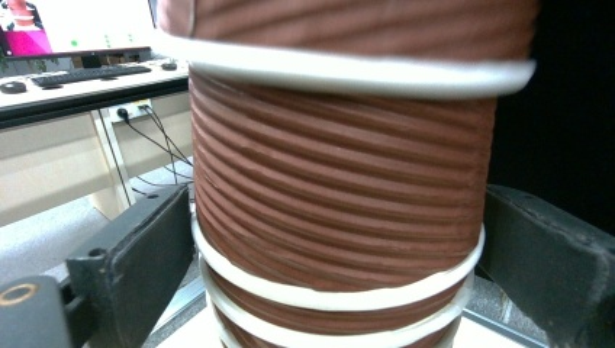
When you look at this picture and think about how far things are from the camera, which would you say is nearer, the surface at [18, 45] or the surface at [411, 115]?
The surface at [411, 115].
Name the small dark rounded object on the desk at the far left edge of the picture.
A computer mouse
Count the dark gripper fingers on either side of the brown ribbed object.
There are two dark gripper fingers.
How far from the camera would you say the keyboard seen at [87, 71] is?
1.417 m.
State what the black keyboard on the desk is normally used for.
Typing on a computer
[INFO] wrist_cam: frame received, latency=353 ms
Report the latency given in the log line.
The logged latency is 353 ms.
